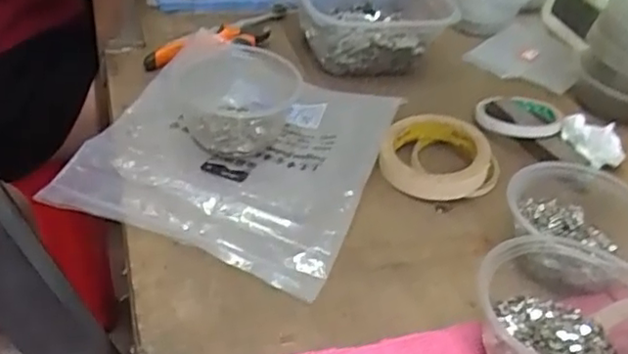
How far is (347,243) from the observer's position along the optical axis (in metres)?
0.507

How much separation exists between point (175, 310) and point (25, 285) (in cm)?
44.7

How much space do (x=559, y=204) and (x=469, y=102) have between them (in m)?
0.202

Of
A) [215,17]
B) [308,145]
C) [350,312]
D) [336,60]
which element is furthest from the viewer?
[215,17]

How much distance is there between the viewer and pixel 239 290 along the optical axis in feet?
1.512

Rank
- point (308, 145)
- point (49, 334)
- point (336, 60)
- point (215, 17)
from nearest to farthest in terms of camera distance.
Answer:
point (308, 145), point (336, 60), point (215, 17), point (49, 334)

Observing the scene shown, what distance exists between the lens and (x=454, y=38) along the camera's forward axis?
80.4 centimetres

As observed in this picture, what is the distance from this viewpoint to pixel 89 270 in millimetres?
1176

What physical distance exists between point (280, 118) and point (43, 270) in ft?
1.330

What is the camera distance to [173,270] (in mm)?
467

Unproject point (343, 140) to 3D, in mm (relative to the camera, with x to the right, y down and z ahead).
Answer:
(28, -34, 600)

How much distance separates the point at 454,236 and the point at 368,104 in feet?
0.558

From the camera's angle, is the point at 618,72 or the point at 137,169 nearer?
the point at 137,169

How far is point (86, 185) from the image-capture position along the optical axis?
0.523 metres

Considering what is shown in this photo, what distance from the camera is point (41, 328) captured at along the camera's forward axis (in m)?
0.885

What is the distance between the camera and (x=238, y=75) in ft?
2.032

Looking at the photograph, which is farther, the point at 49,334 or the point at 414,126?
the point at 49,334

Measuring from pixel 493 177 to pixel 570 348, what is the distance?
20.5 cm

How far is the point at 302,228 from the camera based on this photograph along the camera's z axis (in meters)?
0.513

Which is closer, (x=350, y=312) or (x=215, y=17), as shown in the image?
(x=350, y=312)

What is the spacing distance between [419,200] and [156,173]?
22.7 cm

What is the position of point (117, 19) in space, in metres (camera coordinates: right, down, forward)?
(-0.231, -0.186, 0.755)

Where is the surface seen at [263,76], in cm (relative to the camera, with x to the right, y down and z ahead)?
(-4.9, -9.7, 61.7)
